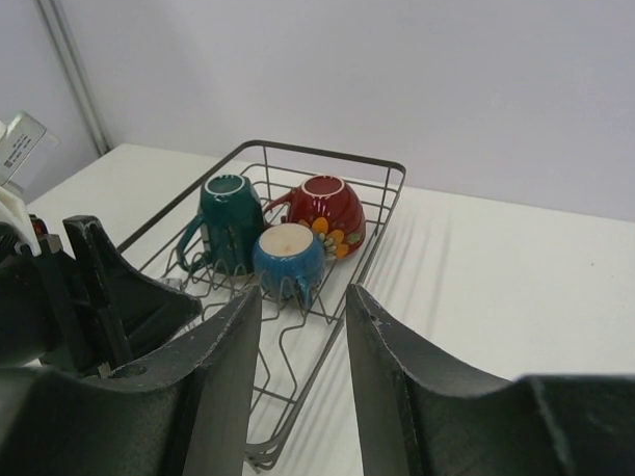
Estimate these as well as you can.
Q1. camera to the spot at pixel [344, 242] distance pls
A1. 51.8 centimeters

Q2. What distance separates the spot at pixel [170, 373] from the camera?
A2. 7.1 centimeters

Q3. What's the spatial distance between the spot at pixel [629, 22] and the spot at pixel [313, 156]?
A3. 46.9 centimeters

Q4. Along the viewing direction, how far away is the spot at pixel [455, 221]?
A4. 62.4 centimeters

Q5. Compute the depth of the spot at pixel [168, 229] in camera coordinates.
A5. 62.7 centimeters

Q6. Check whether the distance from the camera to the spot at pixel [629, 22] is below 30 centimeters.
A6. no

